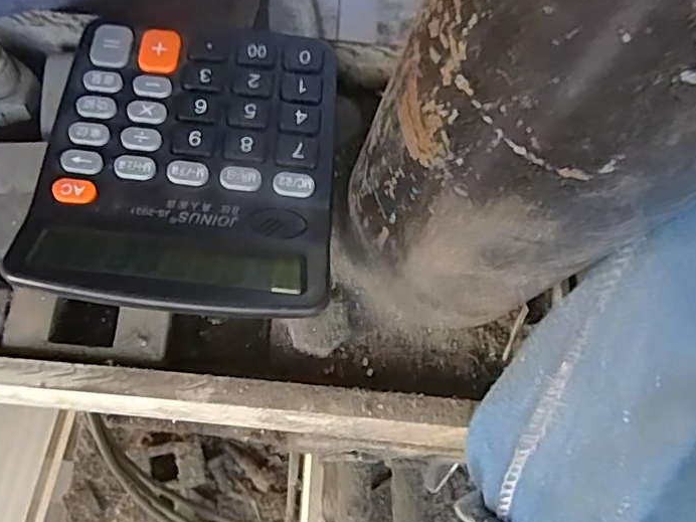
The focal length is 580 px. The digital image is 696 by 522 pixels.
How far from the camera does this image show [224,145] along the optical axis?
23.7 cm

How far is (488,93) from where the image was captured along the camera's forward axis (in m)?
0.130

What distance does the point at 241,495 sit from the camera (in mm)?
513

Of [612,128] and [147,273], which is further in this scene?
[147,273]

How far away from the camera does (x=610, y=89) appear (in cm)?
11.2

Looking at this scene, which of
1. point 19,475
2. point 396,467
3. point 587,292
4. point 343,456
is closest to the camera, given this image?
point 587,292

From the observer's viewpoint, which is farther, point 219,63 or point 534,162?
point 219,63

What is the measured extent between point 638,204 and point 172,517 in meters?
0.330

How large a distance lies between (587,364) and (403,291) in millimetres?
66

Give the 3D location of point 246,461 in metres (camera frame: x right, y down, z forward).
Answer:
(-0.095, 0.185, 0.522)

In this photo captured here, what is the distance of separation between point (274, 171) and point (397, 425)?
0.112 m

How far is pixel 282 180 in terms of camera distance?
23.5 centimetres

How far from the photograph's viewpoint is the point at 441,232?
18.0 centimetres

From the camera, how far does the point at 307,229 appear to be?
0.748ft

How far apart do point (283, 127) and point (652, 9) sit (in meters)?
0.167

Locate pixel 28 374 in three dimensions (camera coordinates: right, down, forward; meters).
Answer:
(-0.124, 0.044, 0.207)

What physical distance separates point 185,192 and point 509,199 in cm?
12.8

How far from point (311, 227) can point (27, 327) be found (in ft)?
0.399

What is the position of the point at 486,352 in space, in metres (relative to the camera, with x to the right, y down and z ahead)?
(0.056, 0.039, 0.256)

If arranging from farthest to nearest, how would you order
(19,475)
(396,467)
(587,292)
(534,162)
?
(19,475), (396,467), (587,292), (534,162)

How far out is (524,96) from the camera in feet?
0.405

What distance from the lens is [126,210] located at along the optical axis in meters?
0.216

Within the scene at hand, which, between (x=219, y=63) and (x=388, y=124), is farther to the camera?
(x=219, y=63)
